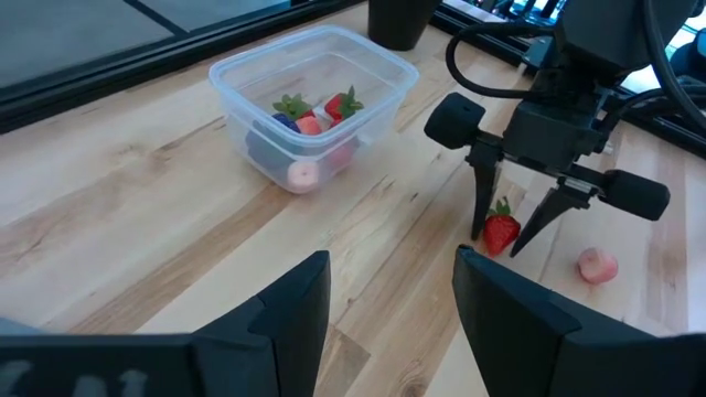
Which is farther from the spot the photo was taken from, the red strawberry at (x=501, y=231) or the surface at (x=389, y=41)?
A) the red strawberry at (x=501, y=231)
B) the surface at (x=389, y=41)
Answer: B)
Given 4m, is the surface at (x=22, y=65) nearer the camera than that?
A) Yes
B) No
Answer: A)
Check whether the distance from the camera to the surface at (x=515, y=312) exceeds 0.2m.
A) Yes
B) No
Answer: B)
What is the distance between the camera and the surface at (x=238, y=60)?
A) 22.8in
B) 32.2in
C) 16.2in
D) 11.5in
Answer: D)
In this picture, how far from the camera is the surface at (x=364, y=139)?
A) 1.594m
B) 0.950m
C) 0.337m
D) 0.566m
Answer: C)
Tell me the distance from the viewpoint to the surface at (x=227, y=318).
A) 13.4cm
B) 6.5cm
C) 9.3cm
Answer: B)
